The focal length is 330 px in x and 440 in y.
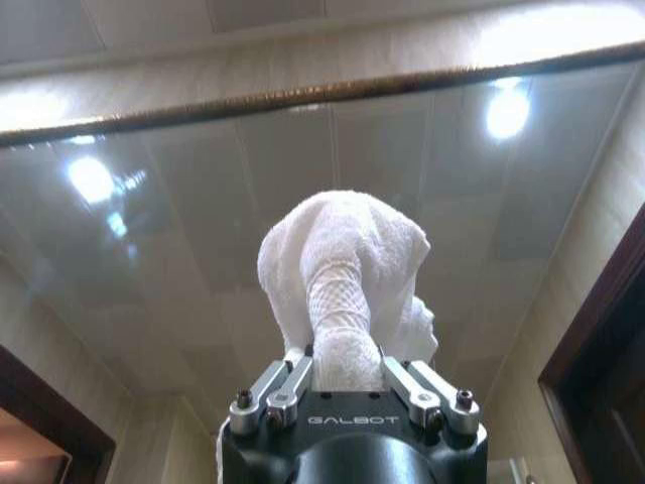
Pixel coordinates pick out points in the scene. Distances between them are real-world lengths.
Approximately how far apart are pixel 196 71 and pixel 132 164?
0.393 m

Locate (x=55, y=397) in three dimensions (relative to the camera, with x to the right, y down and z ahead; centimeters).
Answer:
(-111.1, 46.4, 131.3)

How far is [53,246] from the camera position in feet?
3.736

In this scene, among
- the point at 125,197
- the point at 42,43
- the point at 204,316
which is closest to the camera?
the point at 42,43

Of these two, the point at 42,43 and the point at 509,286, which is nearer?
the point at 42,43

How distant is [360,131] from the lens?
3.113 ft

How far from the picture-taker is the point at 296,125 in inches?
36.70

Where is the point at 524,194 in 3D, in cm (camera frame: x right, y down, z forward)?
(66.4, -13.2, 109.5)

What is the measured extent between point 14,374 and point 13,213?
46.5cm

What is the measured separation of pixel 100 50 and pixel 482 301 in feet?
4.762

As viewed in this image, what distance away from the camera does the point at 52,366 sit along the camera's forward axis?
1.304 metres

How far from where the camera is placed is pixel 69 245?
113.8 centimetres

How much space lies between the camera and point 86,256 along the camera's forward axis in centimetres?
116.6

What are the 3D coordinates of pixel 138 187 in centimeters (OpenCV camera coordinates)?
(-59.8, -14.1, 102.3)

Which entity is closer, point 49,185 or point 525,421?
point 49,185

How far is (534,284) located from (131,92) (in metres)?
1.474

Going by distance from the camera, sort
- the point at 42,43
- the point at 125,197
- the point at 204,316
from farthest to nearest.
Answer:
1. the point at 204,316
2. the point at 125,197
3. the point at 42,43

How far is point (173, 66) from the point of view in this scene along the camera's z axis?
30.03 inches

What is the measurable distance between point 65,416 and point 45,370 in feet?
0.604

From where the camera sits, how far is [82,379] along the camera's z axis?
4.687ft

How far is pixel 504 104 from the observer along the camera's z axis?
3.035 ft

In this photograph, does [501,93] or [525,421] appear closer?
[501,93]

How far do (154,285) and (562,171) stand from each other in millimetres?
1479
